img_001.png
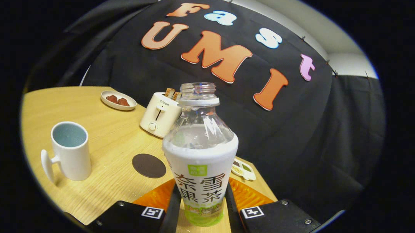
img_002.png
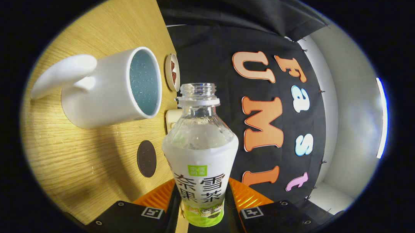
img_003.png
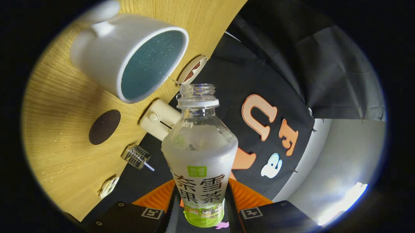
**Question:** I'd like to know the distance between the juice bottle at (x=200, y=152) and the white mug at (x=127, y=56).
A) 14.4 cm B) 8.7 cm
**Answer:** B

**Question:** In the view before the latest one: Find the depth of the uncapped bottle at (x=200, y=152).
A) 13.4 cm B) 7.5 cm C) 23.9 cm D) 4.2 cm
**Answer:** B

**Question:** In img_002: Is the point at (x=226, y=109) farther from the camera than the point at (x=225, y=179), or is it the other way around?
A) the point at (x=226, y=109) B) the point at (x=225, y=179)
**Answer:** A

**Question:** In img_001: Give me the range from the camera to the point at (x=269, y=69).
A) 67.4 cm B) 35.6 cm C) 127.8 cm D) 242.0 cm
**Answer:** A

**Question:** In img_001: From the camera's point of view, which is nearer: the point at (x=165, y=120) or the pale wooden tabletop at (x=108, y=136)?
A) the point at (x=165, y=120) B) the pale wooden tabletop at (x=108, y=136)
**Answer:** B

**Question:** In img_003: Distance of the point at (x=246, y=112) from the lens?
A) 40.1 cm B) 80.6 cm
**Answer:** B

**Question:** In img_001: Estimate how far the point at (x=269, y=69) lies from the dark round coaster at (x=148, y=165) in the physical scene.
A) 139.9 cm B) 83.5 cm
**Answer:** B

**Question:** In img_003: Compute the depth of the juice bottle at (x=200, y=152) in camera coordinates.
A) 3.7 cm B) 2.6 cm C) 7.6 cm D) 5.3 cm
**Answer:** C

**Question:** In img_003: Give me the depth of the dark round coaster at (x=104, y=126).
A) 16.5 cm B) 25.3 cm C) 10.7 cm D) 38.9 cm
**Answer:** B

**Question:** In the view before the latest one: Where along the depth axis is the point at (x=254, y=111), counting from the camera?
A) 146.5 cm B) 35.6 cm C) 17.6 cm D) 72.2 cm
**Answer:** D

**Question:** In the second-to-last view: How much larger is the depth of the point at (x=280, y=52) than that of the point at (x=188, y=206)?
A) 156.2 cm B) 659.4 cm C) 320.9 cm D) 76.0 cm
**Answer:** D

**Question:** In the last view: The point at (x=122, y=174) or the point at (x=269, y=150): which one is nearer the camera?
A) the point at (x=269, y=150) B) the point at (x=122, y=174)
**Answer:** B

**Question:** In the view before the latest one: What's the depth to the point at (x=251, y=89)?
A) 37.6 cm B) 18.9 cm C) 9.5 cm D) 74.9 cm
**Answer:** D

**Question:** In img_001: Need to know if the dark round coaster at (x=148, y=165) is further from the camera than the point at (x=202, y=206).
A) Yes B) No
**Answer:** A

